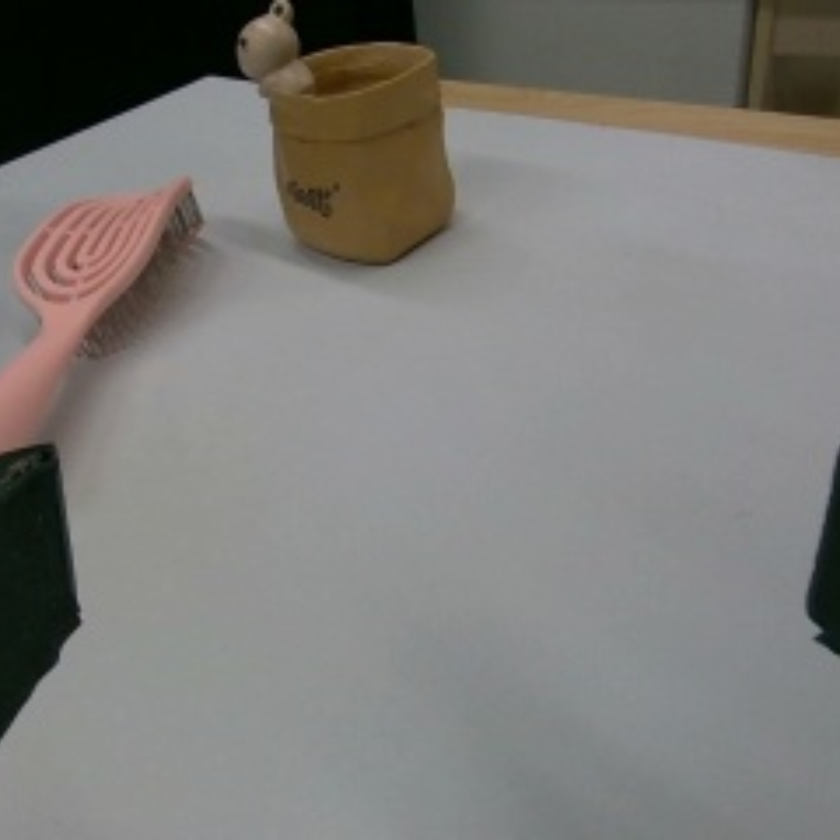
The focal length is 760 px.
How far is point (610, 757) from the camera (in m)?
0.160
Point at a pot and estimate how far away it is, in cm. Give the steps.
Position in the image: (362, 148)
Opposite edges: (274, 148), (439, 101)
Size in the image = √((439 - 274)² + (148 - 101)²) = 172 px
Real size ≈ 7.5 cm
Distance = focal length · real size / size in the image = 760 · 7.5 / 172 = 33.1 cm
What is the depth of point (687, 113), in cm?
46.2
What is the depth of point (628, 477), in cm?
21.9
